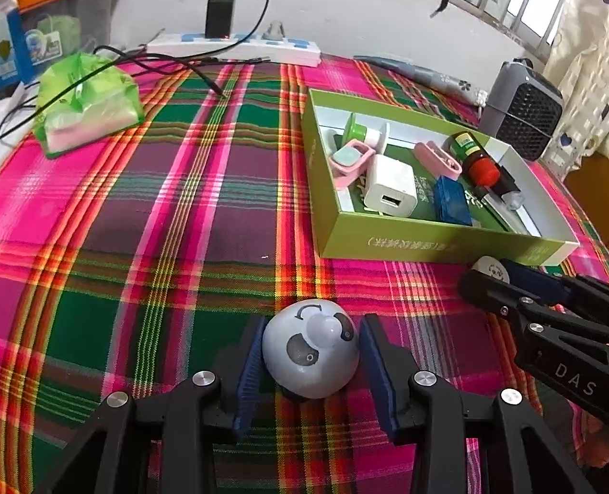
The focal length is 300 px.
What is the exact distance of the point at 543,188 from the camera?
0.222 m

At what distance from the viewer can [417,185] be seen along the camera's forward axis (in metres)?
0.219

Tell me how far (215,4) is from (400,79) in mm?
328

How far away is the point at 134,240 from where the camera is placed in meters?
0.141

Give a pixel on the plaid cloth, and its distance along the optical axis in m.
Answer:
[158,227], 0.150 m

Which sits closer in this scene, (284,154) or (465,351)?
(465,351)

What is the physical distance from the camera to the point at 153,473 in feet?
0.255

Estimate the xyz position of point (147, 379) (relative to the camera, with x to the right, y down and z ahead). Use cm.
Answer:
(-6.6, 5.5, 10.2)

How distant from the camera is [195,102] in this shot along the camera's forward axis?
0.798ft

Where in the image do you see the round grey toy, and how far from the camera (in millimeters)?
(310, 361), 102 millimeters

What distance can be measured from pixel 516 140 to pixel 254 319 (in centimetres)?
37.9

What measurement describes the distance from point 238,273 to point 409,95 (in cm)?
38.9

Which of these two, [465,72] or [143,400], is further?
[465,72]

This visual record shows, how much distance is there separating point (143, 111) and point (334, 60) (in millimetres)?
341

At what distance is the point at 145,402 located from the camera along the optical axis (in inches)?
2.67

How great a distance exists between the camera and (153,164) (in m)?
0.181

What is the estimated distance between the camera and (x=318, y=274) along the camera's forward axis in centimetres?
15.1

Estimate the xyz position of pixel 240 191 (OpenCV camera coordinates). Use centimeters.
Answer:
(-4.0, -3.4, 17.8)

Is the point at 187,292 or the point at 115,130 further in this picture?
the point at 115,130
